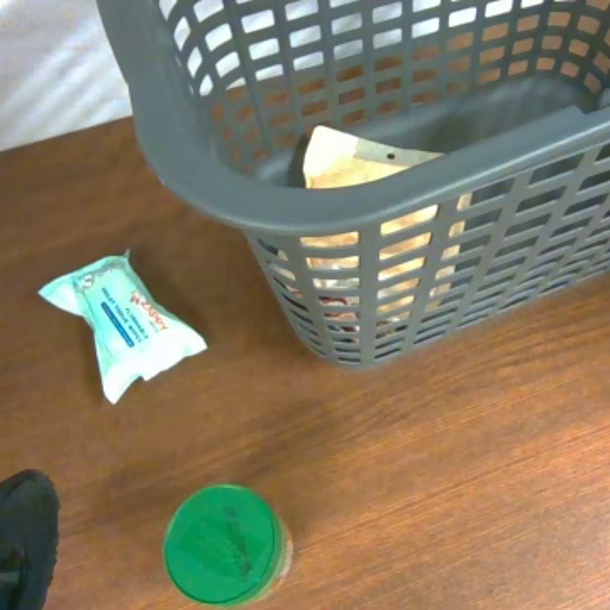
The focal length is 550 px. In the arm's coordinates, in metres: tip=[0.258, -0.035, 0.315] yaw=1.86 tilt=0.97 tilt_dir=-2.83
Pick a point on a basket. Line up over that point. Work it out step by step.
Basket: at (605, 109)
Where the gripper would land: (369, 586)
Error right in the picture ≈ 0.089 m
Error up in the picture ≈ 0.148 m
Picture right, in the arm's axes = (cos(yaw), sin(yaw)) = (cos(1.86), sin(1.86)) = (-0.285, 0.958)
Picture up, in the arm's axes = (-sin(yaw), cos(yaw)) = (-0.958, -0.285)
Move = error right * picture right + error up * picture up = 0.089 * (-0.285, 0.958) + 0.148 * (-0.958, -0.285) = (-0.167, 0.043) m
New position = tip + move = (0.258, -0.035) + (-0.167, 0.043) = (0.091, 0.008) m
Distance to move = sqrt((-0.167)^2 + 0.043^2) = 0.172 m
Already lined up (within 0.02 m)? 0.172 >= 0.02, so no
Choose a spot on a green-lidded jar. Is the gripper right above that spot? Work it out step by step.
Green-lidded jar: at (226, 539)
Where the gripper would land: (369, 586)
Error right in the picture ≈ -0.083 m
Error up in the picture ≈ 0.019 m
Picture right, in the arm's axes = (cos(yaw), sin(yaw)) = (cos(1.86), sin(1.86)) = (-0.285, 0.958)
Picture up, in the arm's axes = (-sin(yaw), cos(yaw)) = (-0.958, -0.285)
Move = error right * picture right + error up * picture up = -0.083 * (-0.285, 0.958) + 0.019 * (-0.958, -0.285) = (0.005, -0.085) m
New position = tip + move = (0.258, -0.035) + (0.005, -0.085) = (0.263, -0.120) m
Distance to move = sqrt(0.005^2 + (-0.085)^2) = 0.085 m
Lined up (within 0.02 m)? 0.085 >= 0.02, so no
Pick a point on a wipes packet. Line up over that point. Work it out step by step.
Wipes packet: at (146, 339)
Where the gripper would land: (369, 586)
Error right in the picture ≈ -0.180 m
Error up in the picture ≈ 0.174 m
Picture right, in the arm's axes = (cos(yaw), sin(yaw)) = (cos(1.86), sin(1.86)) = (-0.285, 0.958)
Picture up, in the arm's axes = (-sin(yaw), cos(yaw)) = (-0.958, -0.285)
Move = error right * picture right + error up * picture up = -0.180 * (-0.285, 0.958) + 0.174 * (-0.958, -0.285) = (-0.115, -0.222) m
New position = tip + move = (0.258, -0.035) + (-0.115, -0.222) = (0.143, -0.257) m
Distance to move = sqrt((-0.115)^2 + (-0.222)^2) = 0.250 m
Already lined up (within 0.02 m)? 0.250 >= 0.02, so no
